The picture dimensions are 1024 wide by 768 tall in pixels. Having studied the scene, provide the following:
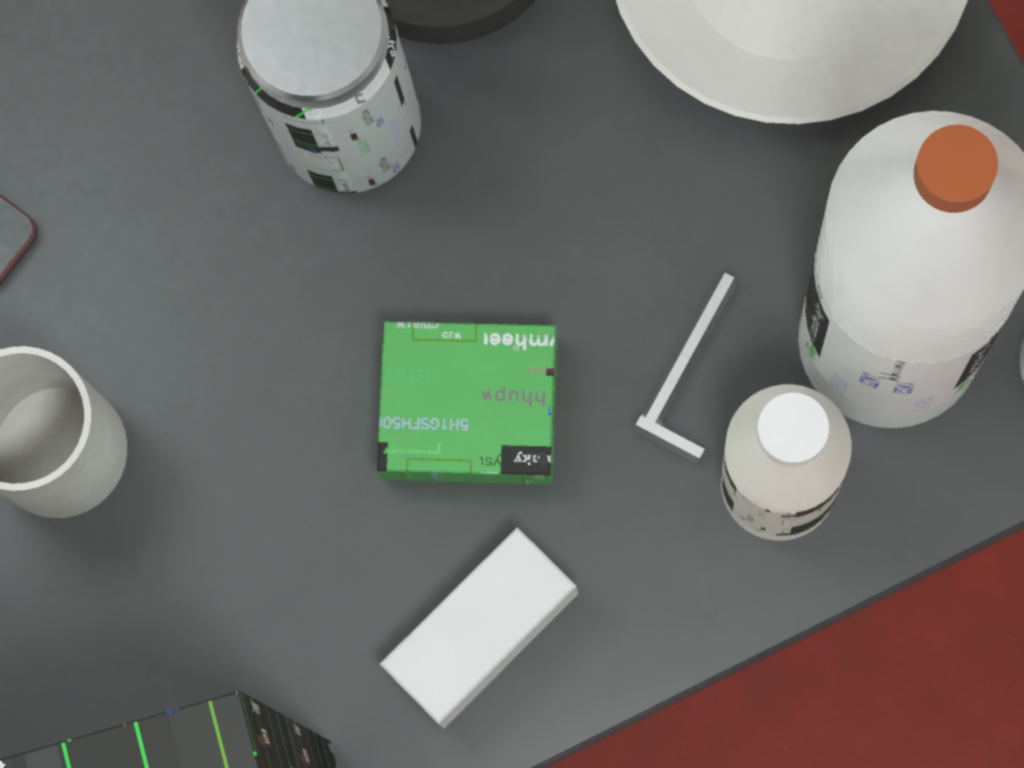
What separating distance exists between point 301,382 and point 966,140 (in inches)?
16.75

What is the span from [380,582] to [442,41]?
27.0cm

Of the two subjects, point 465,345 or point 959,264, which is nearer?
point 959,264

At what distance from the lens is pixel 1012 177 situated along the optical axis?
1.07m

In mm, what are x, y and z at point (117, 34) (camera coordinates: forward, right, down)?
(1377, -198, -175)

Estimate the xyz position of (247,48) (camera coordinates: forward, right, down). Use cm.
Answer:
(121.2, -11.7, -14.8)

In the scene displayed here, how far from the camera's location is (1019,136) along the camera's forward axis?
1.34 meters

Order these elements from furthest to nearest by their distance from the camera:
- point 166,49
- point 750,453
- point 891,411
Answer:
point 166,49 → point 891,411 → point 750,453

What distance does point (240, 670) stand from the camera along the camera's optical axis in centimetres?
131.1

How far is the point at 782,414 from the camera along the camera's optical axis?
1.17m

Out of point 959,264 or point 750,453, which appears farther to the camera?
point 750,453

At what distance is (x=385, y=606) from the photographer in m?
1.31

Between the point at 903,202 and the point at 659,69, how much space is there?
0.997 feet

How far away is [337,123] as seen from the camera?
123.4 cm

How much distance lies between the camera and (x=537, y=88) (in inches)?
53.52

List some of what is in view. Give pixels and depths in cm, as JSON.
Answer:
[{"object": "box", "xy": [467, 402], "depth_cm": 130.1}, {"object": "bottle", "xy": [914, 267], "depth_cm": 106.7}]

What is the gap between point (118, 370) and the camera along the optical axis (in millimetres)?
1343

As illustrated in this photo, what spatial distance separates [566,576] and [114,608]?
22.2 centimetres
